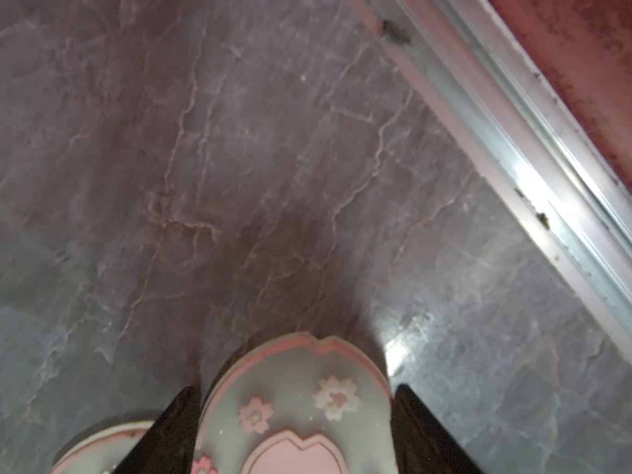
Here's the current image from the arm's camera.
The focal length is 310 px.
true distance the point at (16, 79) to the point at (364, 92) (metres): 0.099
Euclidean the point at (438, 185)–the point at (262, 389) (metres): 0.081
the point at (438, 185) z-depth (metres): 0.101
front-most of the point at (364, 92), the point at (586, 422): point at (364, 92)
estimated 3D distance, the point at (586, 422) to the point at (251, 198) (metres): 0.138
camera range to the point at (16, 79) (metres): 0.079
